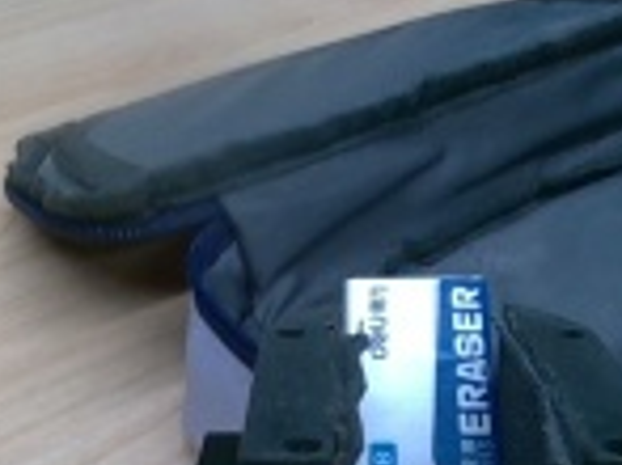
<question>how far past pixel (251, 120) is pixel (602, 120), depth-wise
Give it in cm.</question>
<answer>4.8</answer>
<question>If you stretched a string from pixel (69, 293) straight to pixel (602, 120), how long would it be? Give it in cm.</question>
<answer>16.6</answer>
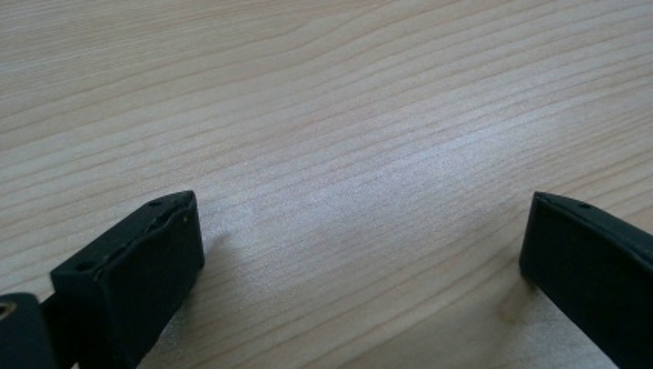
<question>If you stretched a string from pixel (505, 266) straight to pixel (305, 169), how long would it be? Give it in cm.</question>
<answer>6.8</answer>
